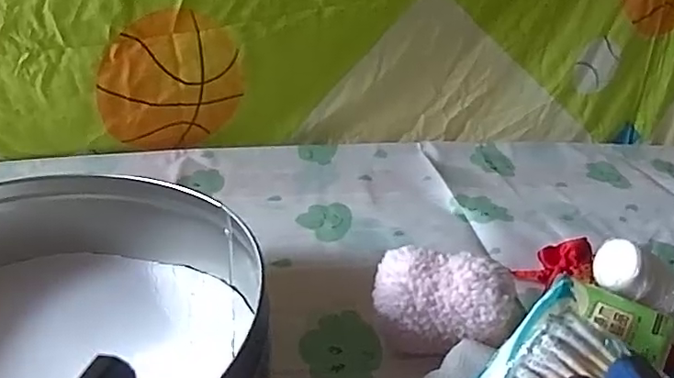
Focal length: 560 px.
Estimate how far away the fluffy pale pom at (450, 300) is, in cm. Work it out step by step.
Actual span ≈ 6.6 cm
Opposite edges: (373, 300), (517, 300)
Span in the image = 517 - 373 = 144 px
Distance = focal length · actual span / span in the image = 560 · 6.6 / 144 = 25.7 cm
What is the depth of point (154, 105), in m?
0.506
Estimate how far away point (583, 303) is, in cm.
25.8
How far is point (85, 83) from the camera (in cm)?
47.6
